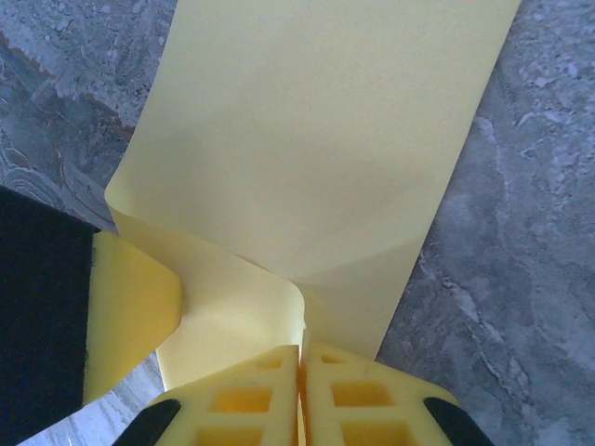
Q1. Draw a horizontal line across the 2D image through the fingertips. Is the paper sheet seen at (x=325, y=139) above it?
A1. yes

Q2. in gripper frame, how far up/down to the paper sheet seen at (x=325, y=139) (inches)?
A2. up by 2.0 inches

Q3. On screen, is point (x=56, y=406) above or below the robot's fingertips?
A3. below

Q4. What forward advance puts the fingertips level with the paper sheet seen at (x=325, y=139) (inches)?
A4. 1.1 inches

